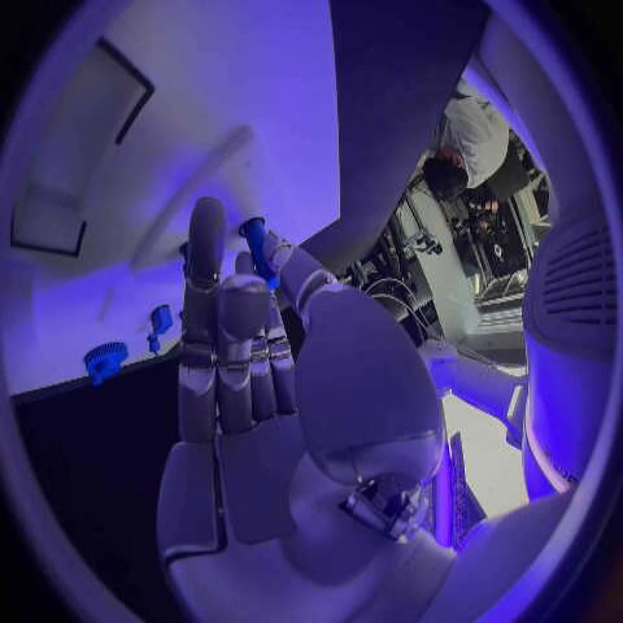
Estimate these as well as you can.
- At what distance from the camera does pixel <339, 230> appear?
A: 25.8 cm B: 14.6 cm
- A
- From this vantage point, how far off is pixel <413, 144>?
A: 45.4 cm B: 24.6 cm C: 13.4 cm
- C
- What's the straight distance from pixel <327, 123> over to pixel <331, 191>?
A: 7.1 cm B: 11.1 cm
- A
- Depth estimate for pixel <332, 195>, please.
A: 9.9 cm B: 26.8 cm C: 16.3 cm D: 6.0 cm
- C
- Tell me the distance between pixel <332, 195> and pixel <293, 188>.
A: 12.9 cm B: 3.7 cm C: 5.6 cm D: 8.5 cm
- C
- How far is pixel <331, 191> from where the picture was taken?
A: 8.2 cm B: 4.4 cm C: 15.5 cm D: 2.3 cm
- C
